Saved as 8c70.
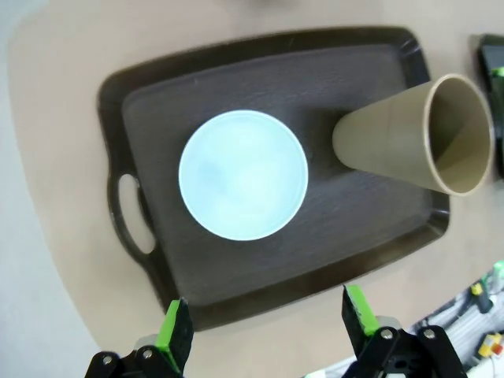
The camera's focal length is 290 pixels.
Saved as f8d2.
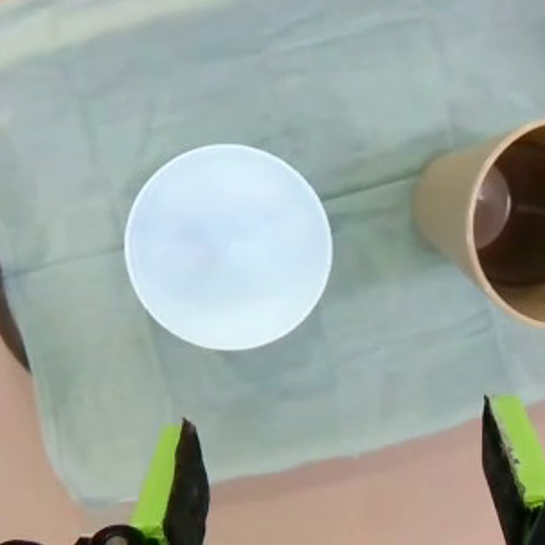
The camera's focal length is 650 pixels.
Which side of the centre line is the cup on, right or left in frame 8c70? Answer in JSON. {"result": "right"}
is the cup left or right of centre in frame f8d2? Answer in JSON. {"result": "right"}
